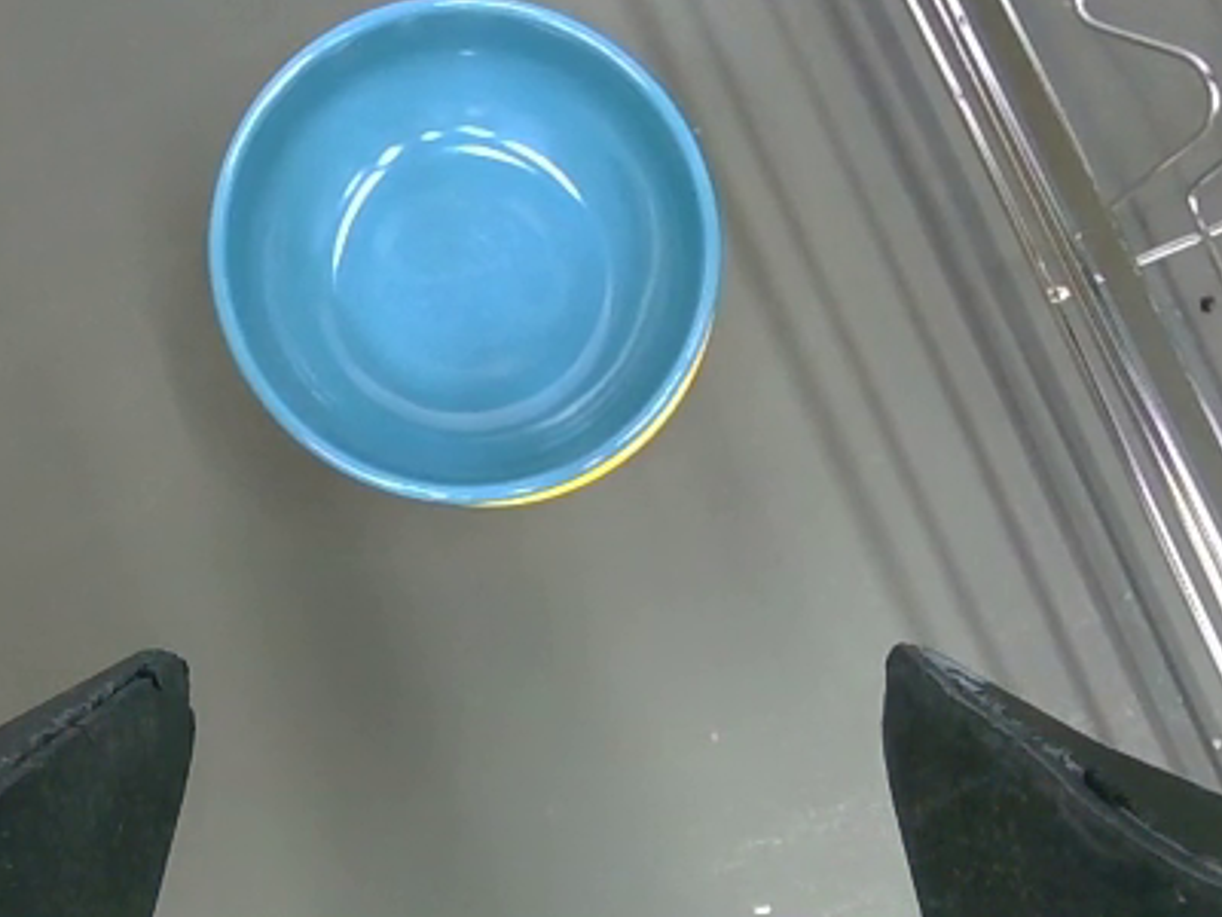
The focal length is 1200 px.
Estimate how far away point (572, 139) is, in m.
0.297
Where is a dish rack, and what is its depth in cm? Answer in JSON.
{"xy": [1196, 10], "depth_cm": 33.5}
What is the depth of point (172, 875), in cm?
35.5
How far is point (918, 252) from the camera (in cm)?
34.1
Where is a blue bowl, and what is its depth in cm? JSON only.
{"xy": [468, 233], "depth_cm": 31.3}
